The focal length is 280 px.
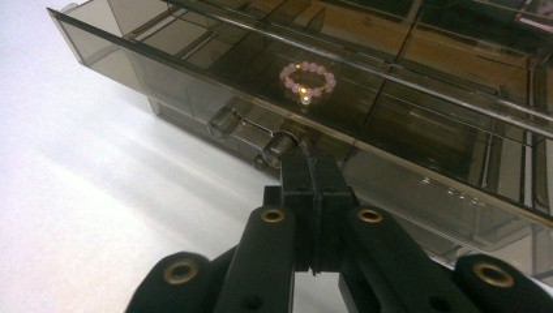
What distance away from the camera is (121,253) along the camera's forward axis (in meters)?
0.166

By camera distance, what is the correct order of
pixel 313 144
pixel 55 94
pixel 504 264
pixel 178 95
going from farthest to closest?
pixel 55 94 → pixel 178 95 → pixel 313 144 → pixel 504 264

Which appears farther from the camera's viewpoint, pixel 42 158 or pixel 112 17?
pixel 42 158

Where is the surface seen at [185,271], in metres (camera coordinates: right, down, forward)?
(-0.019, 0.024, 0.058)

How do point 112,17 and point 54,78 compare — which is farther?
point 54,78

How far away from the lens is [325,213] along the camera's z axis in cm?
7.7

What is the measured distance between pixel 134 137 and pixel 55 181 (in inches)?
2.30

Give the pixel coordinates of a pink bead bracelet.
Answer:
(309, 81)

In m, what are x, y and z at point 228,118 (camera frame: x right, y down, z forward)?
(-0.021, -0.017, 0.125)

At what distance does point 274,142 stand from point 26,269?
0.164 m

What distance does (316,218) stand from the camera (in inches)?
3.06

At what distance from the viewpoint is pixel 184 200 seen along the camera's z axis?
0.187 m

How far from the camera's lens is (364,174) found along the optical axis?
0.306 ft

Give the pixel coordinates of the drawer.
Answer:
(215, 72)

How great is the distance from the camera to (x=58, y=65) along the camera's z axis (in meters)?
0.262

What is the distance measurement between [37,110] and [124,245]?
151 mm

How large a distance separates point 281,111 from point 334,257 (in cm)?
5.0

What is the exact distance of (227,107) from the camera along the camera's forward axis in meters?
0.122

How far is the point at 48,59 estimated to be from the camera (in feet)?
0.876
